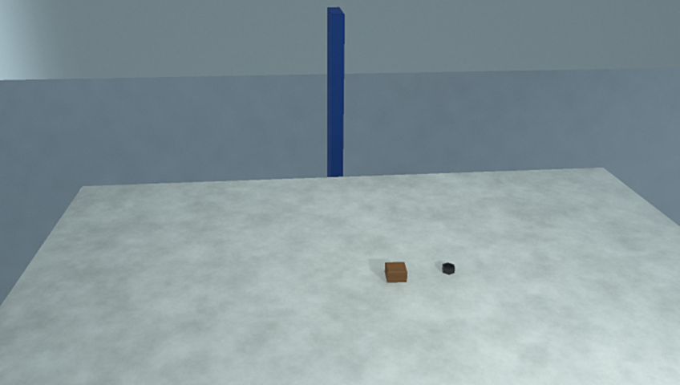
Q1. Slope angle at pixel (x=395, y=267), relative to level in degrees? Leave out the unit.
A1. 1

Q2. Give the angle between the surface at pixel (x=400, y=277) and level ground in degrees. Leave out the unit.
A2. 89

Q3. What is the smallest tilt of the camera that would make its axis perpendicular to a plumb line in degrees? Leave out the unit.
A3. 25

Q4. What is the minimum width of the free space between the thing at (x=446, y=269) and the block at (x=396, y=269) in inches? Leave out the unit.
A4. 2.5

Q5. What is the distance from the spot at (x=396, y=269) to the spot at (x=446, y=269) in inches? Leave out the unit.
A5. 3.4

